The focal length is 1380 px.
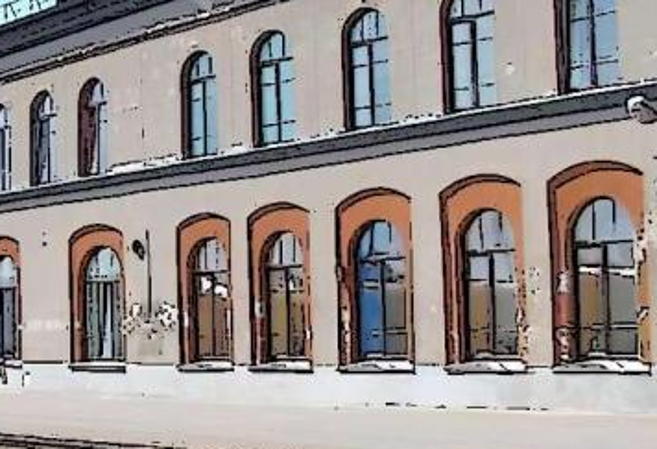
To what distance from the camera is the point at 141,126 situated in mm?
33102

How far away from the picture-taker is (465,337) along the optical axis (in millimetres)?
25981

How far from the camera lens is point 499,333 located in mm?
25583

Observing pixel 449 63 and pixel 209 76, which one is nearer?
pixel 449 63

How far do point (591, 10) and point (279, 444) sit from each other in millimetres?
9776

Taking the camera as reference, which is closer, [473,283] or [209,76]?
[473,283]

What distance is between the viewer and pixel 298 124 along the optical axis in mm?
29367

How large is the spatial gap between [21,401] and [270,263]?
6.96 m

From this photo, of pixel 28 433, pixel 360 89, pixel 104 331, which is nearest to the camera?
pixel 28 433

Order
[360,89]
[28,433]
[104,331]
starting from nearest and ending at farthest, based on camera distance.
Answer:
1. [28,433]
2. [360,89]
3. [104,331]

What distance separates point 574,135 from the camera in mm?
24431

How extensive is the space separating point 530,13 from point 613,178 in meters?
3.46

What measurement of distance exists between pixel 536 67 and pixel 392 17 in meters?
3.62

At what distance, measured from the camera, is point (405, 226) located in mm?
27044

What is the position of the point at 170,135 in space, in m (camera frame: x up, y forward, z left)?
(2.09, 32.34, 3.72)

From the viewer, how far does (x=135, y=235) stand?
32.9 meters

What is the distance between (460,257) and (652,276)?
405 centimetres

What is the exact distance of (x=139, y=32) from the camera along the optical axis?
33112 millimetres

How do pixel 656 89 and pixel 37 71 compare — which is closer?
pixel 656 89

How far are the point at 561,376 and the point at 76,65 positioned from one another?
1652 centimetres

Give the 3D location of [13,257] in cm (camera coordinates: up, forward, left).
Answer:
(-90, 3705, 856)

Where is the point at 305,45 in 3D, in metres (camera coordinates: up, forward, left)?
(3.76, 29.05, 0.49)

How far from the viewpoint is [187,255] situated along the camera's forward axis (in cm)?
3162
